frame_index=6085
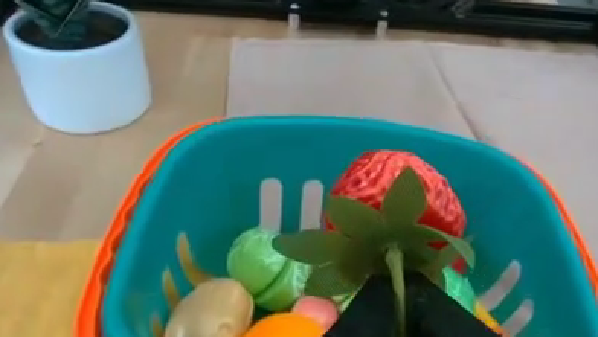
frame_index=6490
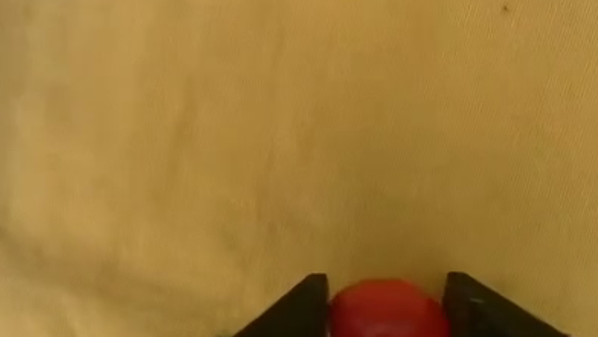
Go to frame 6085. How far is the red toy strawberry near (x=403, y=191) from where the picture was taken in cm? It's about 10.6 centimetres away.
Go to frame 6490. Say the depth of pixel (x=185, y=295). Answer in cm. Its depth is about 12.0 centimetres.
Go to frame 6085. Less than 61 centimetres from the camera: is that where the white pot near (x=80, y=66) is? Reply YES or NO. YES.
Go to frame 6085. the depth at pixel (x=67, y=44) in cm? Looks like 42.0 centimetres.
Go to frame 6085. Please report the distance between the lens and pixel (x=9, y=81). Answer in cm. Estimated at 48.8 centimetres.
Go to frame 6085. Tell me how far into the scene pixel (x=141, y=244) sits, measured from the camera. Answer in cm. That's 23.1 centimetres.
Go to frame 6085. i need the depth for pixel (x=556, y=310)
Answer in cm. It's roughly 23.8 centimetres from the lens.
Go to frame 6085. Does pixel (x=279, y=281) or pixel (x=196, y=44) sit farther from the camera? Pixel (x=196, y=44) is more distant.
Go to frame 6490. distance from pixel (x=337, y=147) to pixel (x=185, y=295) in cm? Best guess: 5.1 centimetres.
